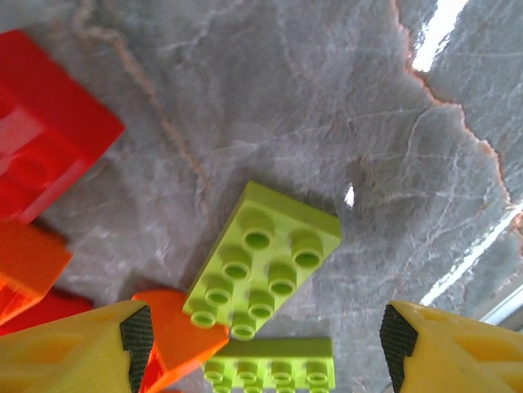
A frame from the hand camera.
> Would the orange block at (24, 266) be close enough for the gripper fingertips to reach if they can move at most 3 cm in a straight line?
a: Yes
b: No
b
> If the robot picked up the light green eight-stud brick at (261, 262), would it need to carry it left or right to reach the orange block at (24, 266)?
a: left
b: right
a
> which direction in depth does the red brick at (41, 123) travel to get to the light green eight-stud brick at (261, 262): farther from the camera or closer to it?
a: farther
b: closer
a
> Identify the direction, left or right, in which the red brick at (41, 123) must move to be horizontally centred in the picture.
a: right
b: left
a
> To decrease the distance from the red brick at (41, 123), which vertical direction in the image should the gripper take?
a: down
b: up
b
